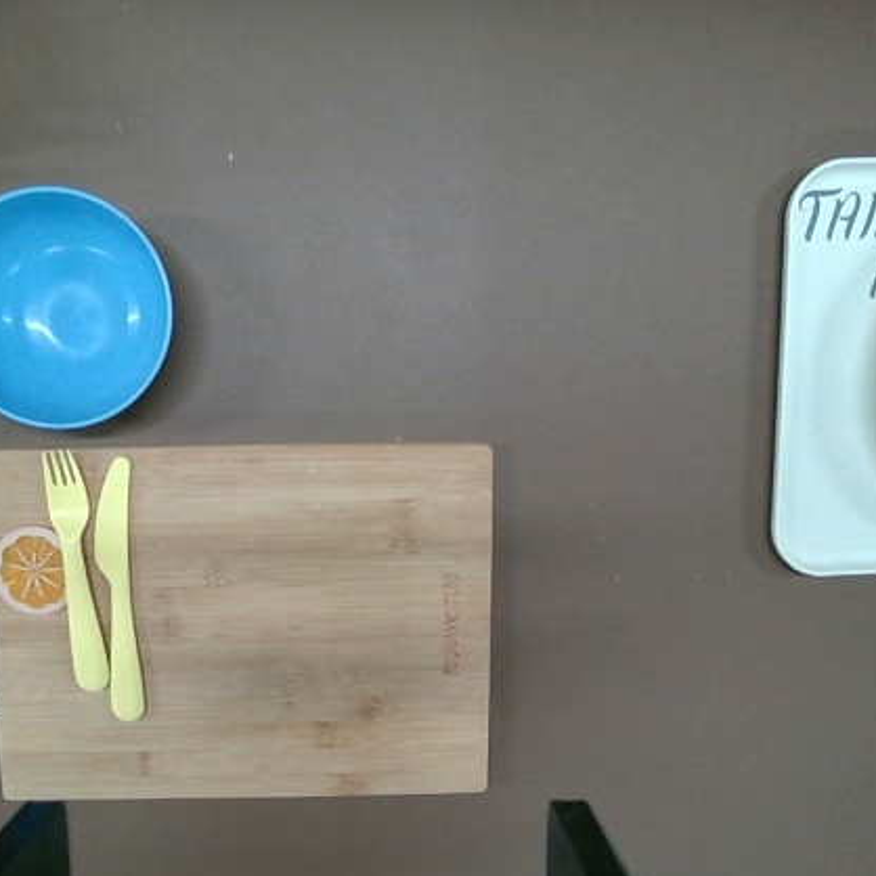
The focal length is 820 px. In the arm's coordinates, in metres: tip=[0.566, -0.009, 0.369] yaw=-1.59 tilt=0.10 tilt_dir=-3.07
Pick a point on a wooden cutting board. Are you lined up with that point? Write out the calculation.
Wooden cutting board: at (309, 577)
Where the gripper would land: (339, 504)
Offset right in the image ≈ -0.021 m
Offset up in the image ≈ -0.047 m
Image right, in the arm's axes = (cos(yaw), sin(yaw)) = (cos(-1.59), sin(-1.59)) = (-0.019, -1.000)
Image up, in the arm's axes = (-sin(yaw), cos(yaw)) = (1.000, -0.019)
Move = offset right · image right + offset up · image up = -0.021 · (-0.019, -1.000) + (-0.047) · (1.000, -0.019) = (-0.047, 0.022) m
New position = tip + move = (0.566, -0.009) + (-0.047, 0.022) = (0.519, 0.013) m
Distance to move = √((-0.047)² + 0.022²) = 0.052 m
Lined up (within 0.02 m)? 0.052 ≥ 0.02, so no
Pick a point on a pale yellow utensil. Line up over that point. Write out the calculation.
Pale yellow utensil: at (68, 497)
Where the gripper would land: (339, 504)
Offset right in the image ≈ -0.170 m
Offset up in the image ≈ 0.009 m
Image right, in the arm's axes = (cos(yaw), sin(yaw)) = (cos(-1.59), sin(-1.59)) = (-0.019, -1.000)
Image up, in the arm's axes = (-sin(yaw), cos(yaw)) = (1.000, -0.019)
Move = offset right · image right + offset up · image up = -0.170 · (-0.019, -1.000) + 0.009 · (1.000, -0.019) = (0.012, 0.170) m
New position = tip + move = (0.566, -0.009) + (0.012, 0.170) = (0.578, 0.161) m
Distance to move = √(0.012² + 0.170²) = 0.170 m
Already lined up (within 0.02 m)? 0.170 ≥ 0.02, so no
